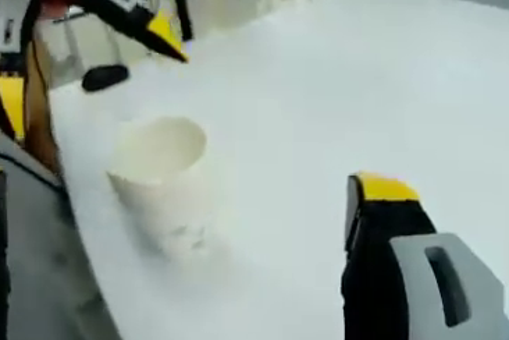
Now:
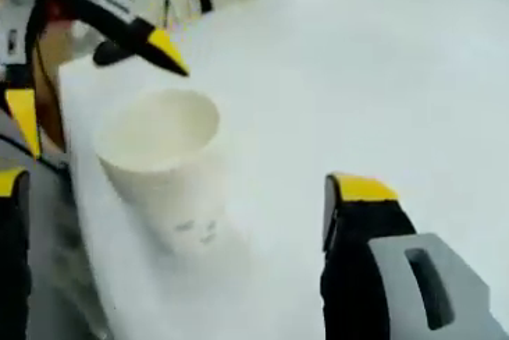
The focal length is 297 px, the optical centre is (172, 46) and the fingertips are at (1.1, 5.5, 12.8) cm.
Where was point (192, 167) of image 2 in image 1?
[187, 181]
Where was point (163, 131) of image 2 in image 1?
[160, 152]
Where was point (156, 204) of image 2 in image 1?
[153, 213]
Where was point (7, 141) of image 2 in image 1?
[4, 158]
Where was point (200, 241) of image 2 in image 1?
[193, 247]
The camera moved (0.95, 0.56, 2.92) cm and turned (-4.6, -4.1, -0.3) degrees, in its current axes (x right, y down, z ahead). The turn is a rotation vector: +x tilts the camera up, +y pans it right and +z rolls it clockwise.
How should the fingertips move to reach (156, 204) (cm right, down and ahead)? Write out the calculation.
Same point in image 1: (153, 213)
Lens distortion: too large to triangulate
Depth by eye ~ 14.0 cm
Right of the camera ~ -0.9 cm
Down from the camera ~ 8.2 cm
Offset = (right, down, depth) - fingertips = (-0.9, 8.2, 14.0) - (1.1, 5.5, 12.8) = (-2.0, 2.7, 1.2) cm
Between the fingers? no
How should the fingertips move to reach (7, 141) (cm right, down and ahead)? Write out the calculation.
Same point in image 1: (4, 158)
Lens distortion: too large to triangulate
Depth by eye ~ 24.5 cm
Right of the camera ~ -16.0 cm
Down from the camera ~ 9.2 cm
Offset = (right, down, depth) - fingertips = (-16.0, 9.2, 24.5) - (1.1, 5.5, 12.8) = (-17.1, 3.7, 11.7) cm
Between the fingers? no
